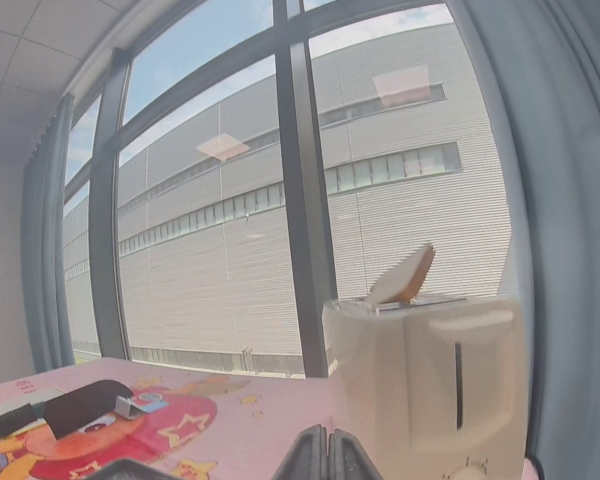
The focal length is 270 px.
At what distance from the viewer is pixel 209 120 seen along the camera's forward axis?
1.250 m

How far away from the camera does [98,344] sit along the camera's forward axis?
1396 millimetres

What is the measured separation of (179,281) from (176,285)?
1.17 inches

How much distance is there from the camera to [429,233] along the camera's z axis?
76.3 centimetres

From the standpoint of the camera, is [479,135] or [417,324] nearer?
[417,324]

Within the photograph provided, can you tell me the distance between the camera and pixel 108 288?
4.982 ft

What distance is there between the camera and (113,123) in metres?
1.732

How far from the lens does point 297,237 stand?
84.3 centimetres

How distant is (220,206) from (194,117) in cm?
54.1

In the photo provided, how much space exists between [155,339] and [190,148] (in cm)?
103.0

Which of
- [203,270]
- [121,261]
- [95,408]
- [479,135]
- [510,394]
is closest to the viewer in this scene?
[510,394]

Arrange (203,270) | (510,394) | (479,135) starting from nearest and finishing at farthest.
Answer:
(510,394)
(479,135)
(203,270)

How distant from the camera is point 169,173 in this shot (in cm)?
137.1

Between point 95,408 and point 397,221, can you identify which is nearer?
point 95,408

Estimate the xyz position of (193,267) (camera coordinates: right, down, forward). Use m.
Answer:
(-0.494, 0.116, 1.219)

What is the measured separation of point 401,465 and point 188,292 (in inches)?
49.91

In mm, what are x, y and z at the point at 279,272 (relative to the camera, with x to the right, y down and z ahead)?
(-76, 116, 987)

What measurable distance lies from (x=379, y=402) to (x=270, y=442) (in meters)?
0.218

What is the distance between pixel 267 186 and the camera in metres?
1.048

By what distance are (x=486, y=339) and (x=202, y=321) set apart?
4.003 feet

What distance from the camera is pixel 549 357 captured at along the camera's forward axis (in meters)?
0.382

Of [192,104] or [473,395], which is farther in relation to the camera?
[192,104]

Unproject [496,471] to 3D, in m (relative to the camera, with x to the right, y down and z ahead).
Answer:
(0.134, 0.154, 0.110)
